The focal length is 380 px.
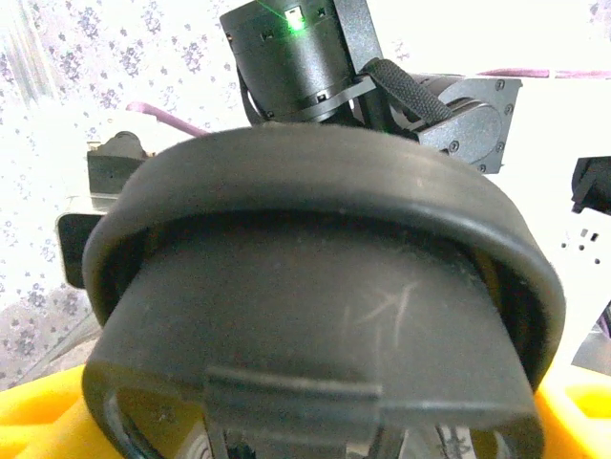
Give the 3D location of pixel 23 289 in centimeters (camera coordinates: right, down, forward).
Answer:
(-52.1, 10.7, 67.3)

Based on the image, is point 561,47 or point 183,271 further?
point 561,47

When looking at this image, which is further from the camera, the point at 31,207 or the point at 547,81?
the point at 31,207

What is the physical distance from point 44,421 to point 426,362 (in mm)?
66

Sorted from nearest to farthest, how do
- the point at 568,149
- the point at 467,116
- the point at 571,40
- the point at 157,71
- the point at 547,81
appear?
the point at 467,116
the point at 547,81
the point at 568,149
the point at 571,40
the point at 157,71

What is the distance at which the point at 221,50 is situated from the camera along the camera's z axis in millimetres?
619

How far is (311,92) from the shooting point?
184 mm

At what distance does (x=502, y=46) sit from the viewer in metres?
0.566

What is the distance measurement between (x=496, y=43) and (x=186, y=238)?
2.146 feet

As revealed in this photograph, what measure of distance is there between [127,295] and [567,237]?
16.39 inches

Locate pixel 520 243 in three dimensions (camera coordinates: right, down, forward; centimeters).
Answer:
(3.2, 0.2, 5.6)

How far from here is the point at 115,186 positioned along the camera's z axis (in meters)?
0.142

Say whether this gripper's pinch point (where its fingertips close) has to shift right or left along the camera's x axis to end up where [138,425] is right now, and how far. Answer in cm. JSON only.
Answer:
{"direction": "left", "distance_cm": 3.4}

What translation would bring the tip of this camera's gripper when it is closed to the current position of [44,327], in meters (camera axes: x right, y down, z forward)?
(-0.516, 0.153, 0.624)

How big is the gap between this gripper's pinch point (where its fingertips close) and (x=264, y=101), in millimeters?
143

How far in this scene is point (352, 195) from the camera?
52mm

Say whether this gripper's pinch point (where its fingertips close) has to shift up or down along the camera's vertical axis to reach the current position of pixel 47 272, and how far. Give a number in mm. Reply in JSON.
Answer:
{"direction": "down", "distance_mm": 47}

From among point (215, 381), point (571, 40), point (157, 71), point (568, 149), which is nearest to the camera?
point (215, 381)

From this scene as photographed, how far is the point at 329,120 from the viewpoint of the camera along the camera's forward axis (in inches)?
8.07

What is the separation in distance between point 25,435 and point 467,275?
75 millimetres

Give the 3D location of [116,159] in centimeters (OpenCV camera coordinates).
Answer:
(-7.5, -2.7, 14.4)

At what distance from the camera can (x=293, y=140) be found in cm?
5.9

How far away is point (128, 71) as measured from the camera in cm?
65.4

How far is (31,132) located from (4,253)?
0.741 feet

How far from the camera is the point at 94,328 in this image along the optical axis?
30.33 inches

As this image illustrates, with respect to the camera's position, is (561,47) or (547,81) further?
(561,47)
